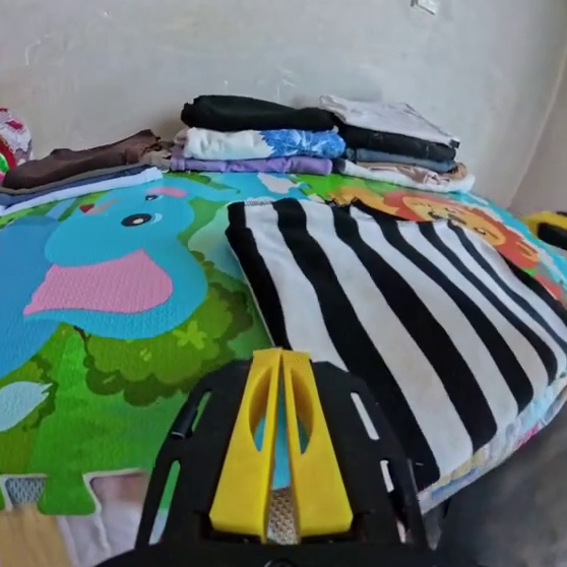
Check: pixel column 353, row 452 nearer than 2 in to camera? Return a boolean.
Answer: False
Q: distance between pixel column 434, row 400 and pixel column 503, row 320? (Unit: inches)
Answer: 6.7 in
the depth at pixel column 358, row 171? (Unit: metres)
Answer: Depth: 0.854 m.
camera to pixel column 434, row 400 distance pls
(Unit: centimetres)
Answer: 21.1 cm from the camera.
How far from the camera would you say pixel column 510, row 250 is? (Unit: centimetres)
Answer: Maybe 59.2 cm.
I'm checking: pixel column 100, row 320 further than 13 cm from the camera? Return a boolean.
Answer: True
